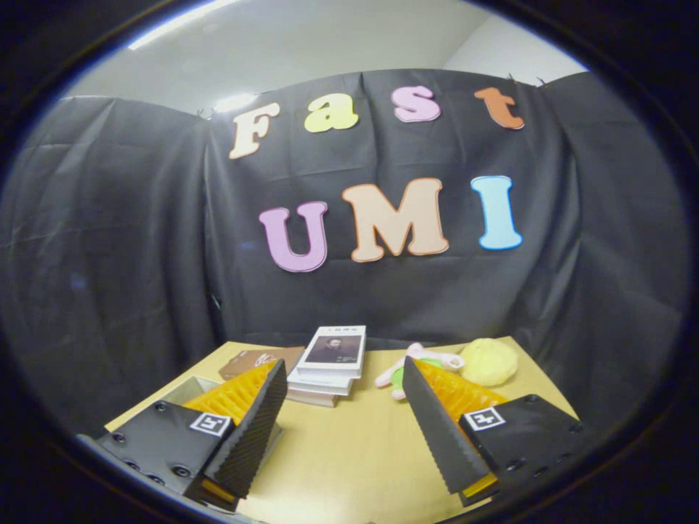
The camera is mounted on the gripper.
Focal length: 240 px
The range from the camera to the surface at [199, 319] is 36.2 inches.
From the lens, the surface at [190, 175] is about 35.7 inches away.
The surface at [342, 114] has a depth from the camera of 32.4 inches.
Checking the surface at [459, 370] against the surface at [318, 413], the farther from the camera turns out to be the surface at [459, 370].
